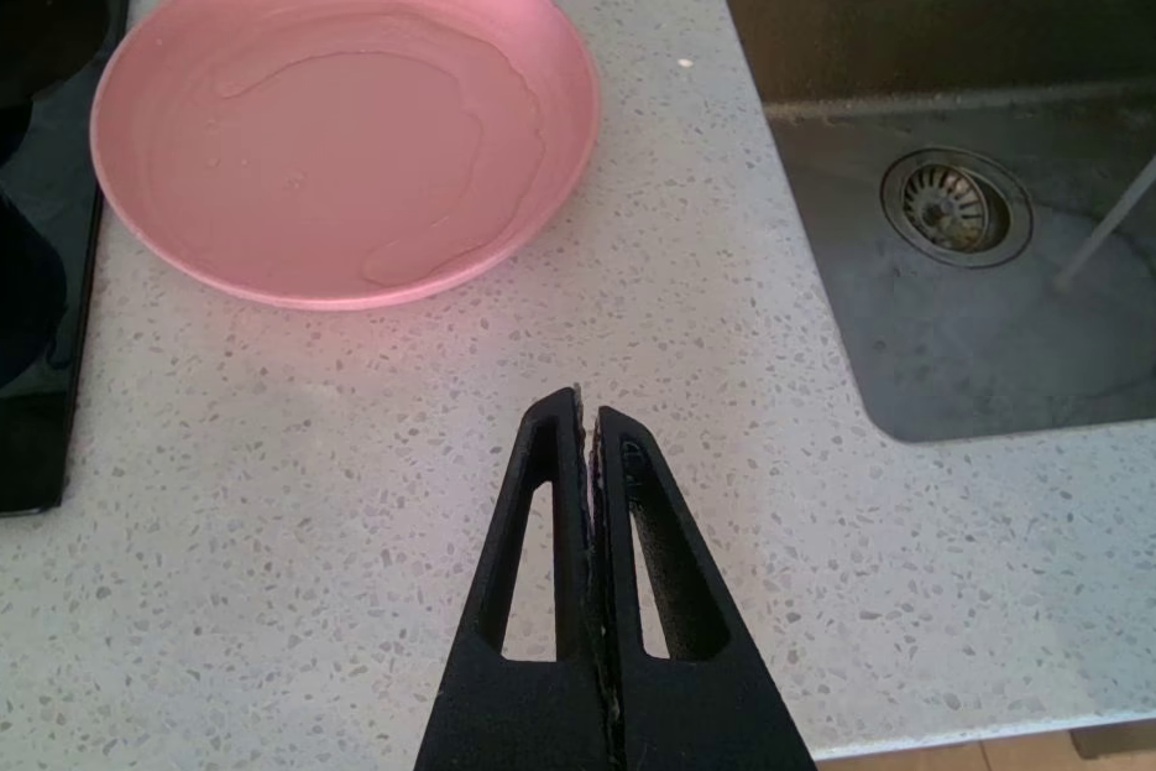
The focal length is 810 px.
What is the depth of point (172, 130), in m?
0.341
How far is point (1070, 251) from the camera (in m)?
0.612
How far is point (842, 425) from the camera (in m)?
0.301
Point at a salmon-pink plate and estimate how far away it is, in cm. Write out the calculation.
Pixel: (344, 144)
Endpoints: (92, 155), (590, 155)
Size in the image = 590 - 92 = 498 px
Actual size ≈ 19.6 cm
Depth = focal length · actual size / size in the image = 810 · 19.6 / 498 = 31.9 cm
